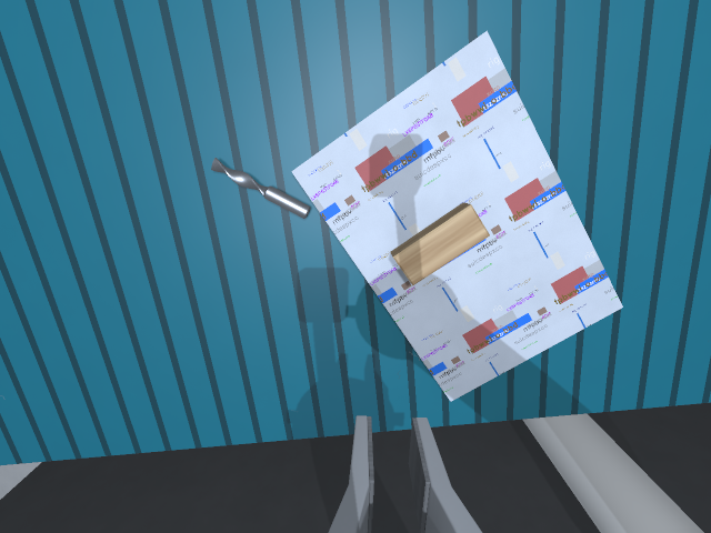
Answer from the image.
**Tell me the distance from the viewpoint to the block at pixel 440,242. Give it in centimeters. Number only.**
24

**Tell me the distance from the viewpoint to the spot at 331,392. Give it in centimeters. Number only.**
31

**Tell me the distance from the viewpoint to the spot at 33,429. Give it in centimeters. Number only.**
33

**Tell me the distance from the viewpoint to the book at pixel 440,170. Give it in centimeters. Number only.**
25

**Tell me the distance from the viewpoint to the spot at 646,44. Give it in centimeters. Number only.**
24

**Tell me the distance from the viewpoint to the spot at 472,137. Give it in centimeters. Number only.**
25

